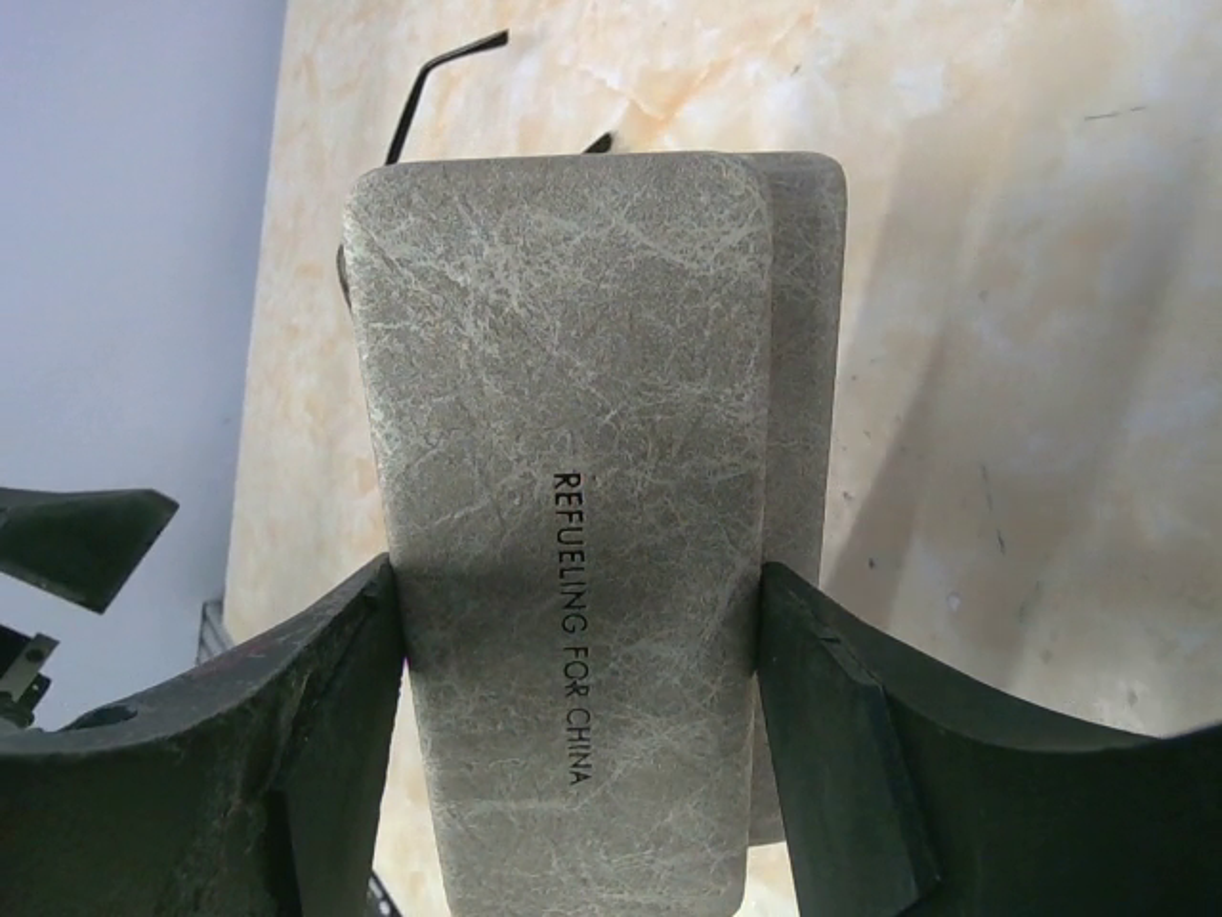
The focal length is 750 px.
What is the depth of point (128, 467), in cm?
74.9
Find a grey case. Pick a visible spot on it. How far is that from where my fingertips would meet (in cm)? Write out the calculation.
Where the fingertips would meet: at (592, 566), depth: about 14.9 cm
Grey case: at (562, 316), depth: about 11.3 cm
Forward = object depth - fingertip depth = 11.3 - 14.9 = -3.6 cm
Right of the fingertips: about -0.4 cm
Down from the fingertips: about -4.3 cm
Total distance = sqrt(forward^2 + right^2 + down^2) = sqrt((-3.6)^2 + (-0.4)^2 + (-4.3)^2) = 5.6 cm
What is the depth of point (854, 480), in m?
0.230
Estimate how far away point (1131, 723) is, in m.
0.173
